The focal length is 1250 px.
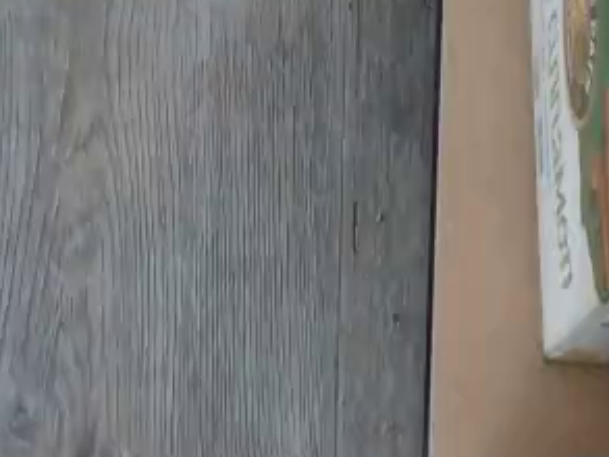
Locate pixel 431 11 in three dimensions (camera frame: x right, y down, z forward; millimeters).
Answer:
(45, -76, 444)

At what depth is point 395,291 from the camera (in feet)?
1.369

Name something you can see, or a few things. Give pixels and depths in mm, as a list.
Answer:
- bottom shelf [483, 310]: 333 mm

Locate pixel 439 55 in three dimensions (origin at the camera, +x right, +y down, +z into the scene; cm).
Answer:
(3.8, -4.9, 35.9)

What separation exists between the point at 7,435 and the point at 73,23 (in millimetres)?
142

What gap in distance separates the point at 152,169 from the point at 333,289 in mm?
74

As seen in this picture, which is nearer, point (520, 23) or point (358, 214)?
point (520, 23)

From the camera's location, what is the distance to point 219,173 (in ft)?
1.419

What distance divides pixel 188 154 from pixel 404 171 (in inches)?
2.89

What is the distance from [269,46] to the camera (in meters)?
0.444

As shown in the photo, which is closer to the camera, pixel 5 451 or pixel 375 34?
pixel 5 451

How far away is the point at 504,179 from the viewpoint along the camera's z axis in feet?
1.126

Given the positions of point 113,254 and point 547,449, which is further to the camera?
point 113,254

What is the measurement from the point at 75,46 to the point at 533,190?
18.2 centimetres

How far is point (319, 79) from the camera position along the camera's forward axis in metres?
0.439

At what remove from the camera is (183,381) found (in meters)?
0.414

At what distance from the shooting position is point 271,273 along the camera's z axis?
0.422 m

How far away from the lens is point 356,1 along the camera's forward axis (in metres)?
0.447
